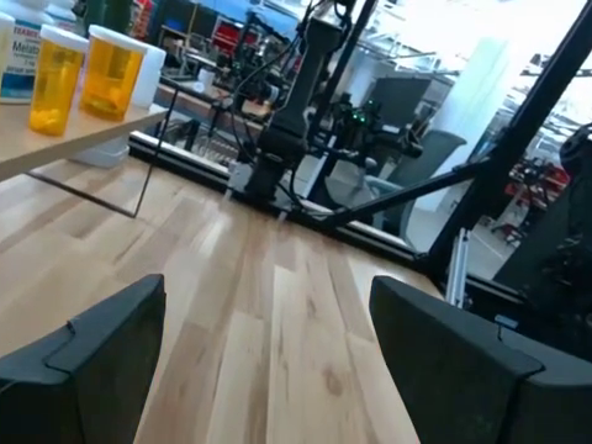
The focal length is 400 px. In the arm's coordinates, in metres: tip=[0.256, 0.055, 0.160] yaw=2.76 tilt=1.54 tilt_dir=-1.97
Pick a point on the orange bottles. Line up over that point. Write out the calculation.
Orange bottles: pixel (61, 80)
Going straight down, the gripper lands: below the picture
Gap right in the picture: about -0.128 m
Gap up in the picture: about 0.158 m
Picture right, in the arm's axes = (cos(yaw), sin(yaw)) = (cos(2.76), sin(2.76)) = (-0.928, 0.372)
Picture up, in the arm's axes = (-sin(yaw), cos(yaw)) = (-0.372, -0.928)
Move = gap right * picture right + gap up * picture up = -0.128 * (-0.928, 0.372) + 0.158 * (-0.372, -0.928) = (0.060, -0.194) m
Goal = tip + move = (0.256, 0.055) + (0.060, -0.194) = (0.316, -0.139) m
Length of the move = sqrt(0.060^2 + (-0.194)^2) = 0.203 m
Lined up already (within 0.02 m)? 0.203 >= 0.02, so no
